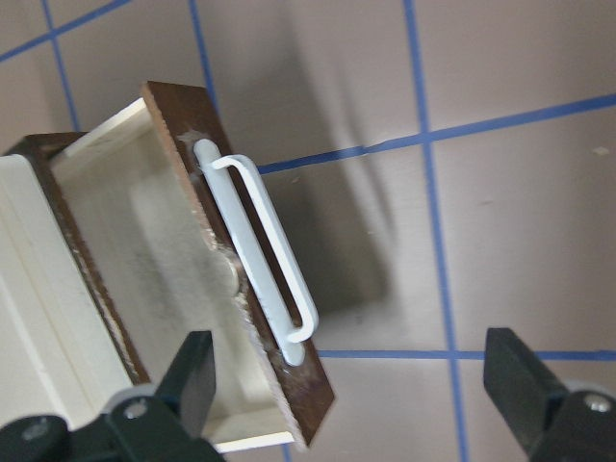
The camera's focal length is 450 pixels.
the white handle @ (213, 164) aperture needed	3.9 cm
longest side of the white handle @ (213, 164)	15.7 cm
farther one between the white handle @ (213, 164) and the drawer	the drawer
